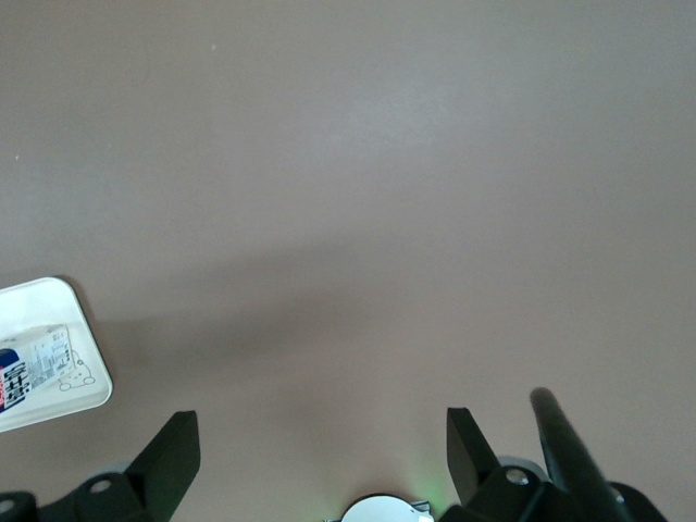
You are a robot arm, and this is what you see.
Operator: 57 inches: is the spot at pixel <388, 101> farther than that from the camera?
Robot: No
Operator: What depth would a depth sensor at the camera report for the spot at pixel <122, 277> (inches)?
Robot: 25.1
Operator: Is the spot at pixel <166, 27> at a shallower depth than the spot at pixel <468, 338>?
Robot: Yes
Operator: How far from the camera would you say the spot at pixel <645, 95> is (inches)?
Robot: 23.4
